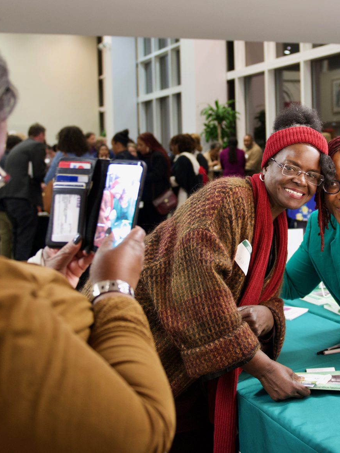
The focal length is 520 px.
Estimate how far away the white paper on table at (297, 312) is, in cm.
229.3
